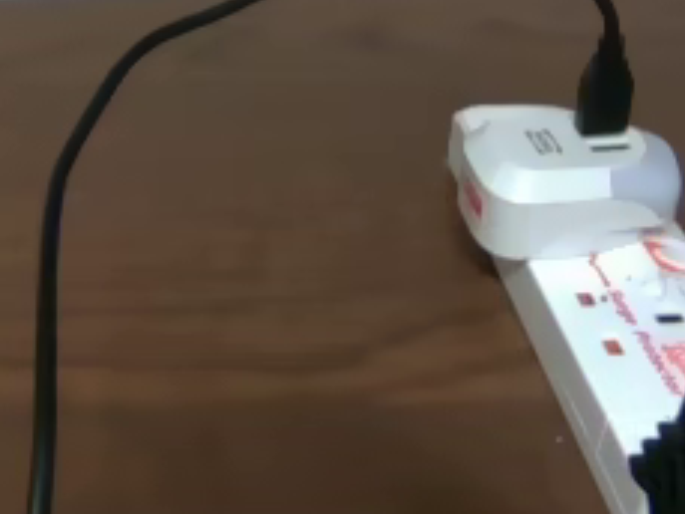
From the look of it, the surface at <581, 303> is 0.341 m from the camera.
The estimated distance from the surface at <581, 303> to the surface at <587, 240> is 0.027 m.
In this image, the surface at <554, 61> is behind the surface at <414, 333> by roughly 0.169 m.
Measured from the camera, the surface at <629, 389> is 0.312 m away.
The camera is separated from the surface at <378, 401> by 0.336 m.
Taking depth into account, the surface at <554, 61> and the surface at <414, 333> are 0.230 m apart.
The distance between the lens and the surface at <587, 240> is 0.356 m.
